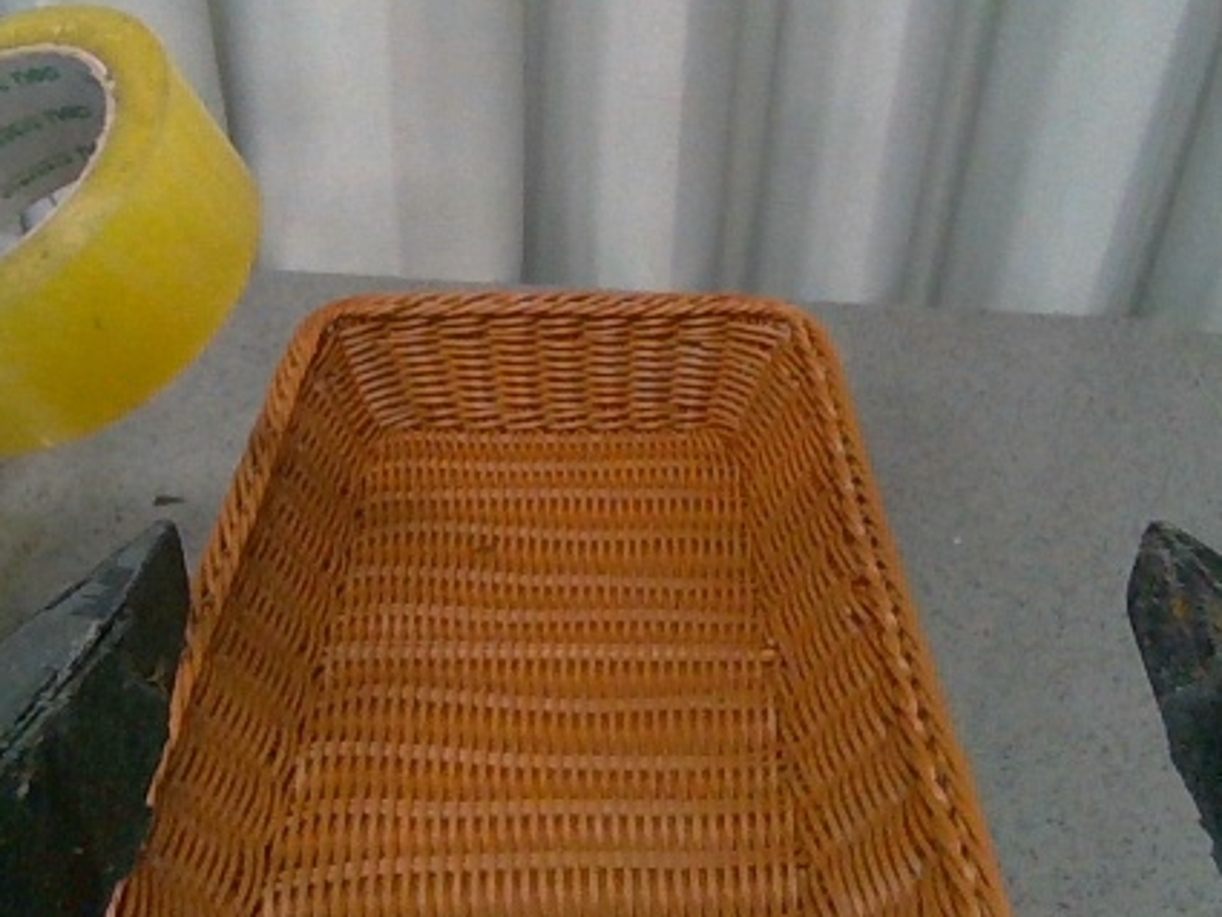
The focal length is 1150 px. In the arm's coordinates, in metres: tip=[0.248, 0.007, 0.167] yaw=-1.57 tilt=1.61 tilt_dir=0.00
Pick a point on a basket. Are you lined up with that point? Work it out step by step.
Basket: pixel (556, 682)
Spot straight below the gripper: below the picture
Error right in the picture: about -0.008 m
Error up in the picture: about 0.233 m
Picture right, in the arm's axes = (cos(yaw), sin(yaw)) = (cos(-1.57), sin(-1.57)) = (0.001, -1.000)
Picture up, in the arm's axes = (-sin(yaw), cos(yaw)) = (1.000, 0.001)
Move = error right * picture right + error up * picture up = -0.008 * (0.001, -1.000) + 0.233 * (1.000, 0.001) = (0.233, 0.008) m
Goal = tip + move = (0.248, 0.007) + (0.233, 0.008) = (0.481, 0.015) m
Distance to move = sqrt(0.233^2 + 0.008^2) = 0.233 m
Lined up (within 0.02 m)? 0.233 >= 0.02, so no
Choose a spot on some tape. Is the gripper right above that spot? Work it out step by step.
Tape: pixel (44, 254)
Spot straight below the gripper: below the picture
Error right in the picture: about -0.115 m
Error up in the picture: about 0.141 m
Picture right, in the arm's axes = (cos(yaw), sin(yaw)) = (cos(-1.57), sin(-1.57)) = (0.001, -1.000)
Picture up, in the arm's axes = (-sin(yaw), cos(yaw)) = (1.000, 0.001)
Move = error right * picture right + error up * picture up = -0.115 * (0.001, -1.000) + 0.141 * (1.000, 0.001) = (0.141, 0.115) m
Goal = tip + move = (0.248, 0.007) + (0.141, 0.115) = (0.389, 0.122) m
Distance to move = sqrt(0.141^2 + 0.115^2) = 0.182 m
Lined up (within 0.02 m)? 0.182 >= 0.02, so no
